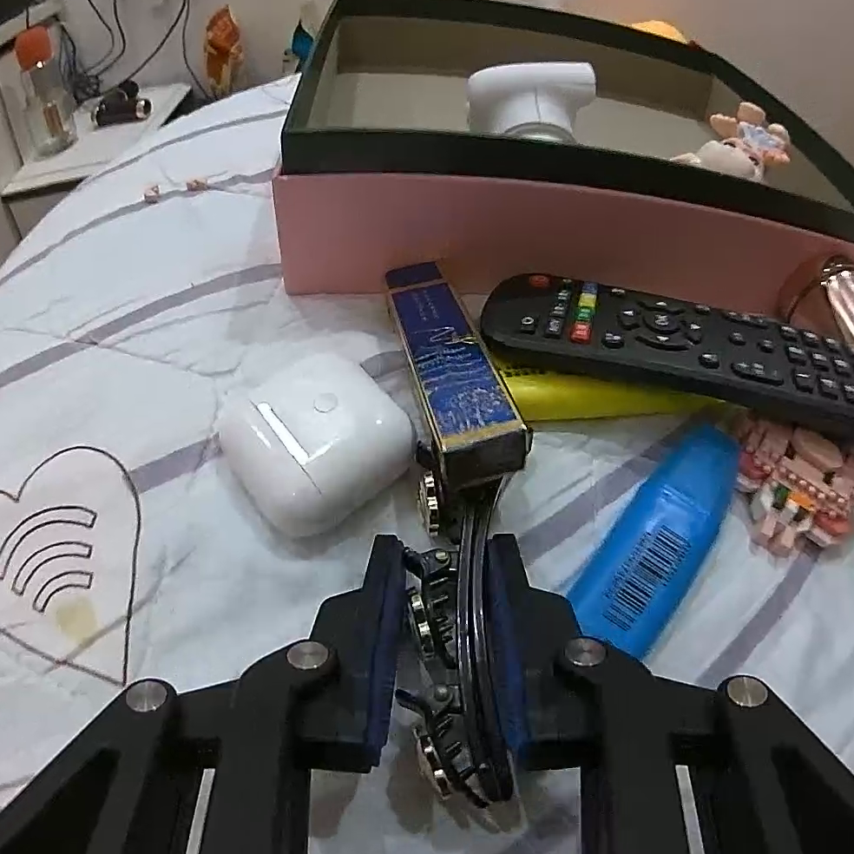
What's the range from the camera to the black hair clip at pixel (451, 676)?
103mm.
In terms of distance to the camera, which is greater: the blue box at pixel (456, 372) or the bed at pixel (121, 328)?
The bed.
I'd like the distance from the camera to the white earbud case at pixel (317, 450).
120mm.
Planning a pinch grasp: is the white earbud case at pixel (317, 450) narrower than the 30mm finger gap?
No.
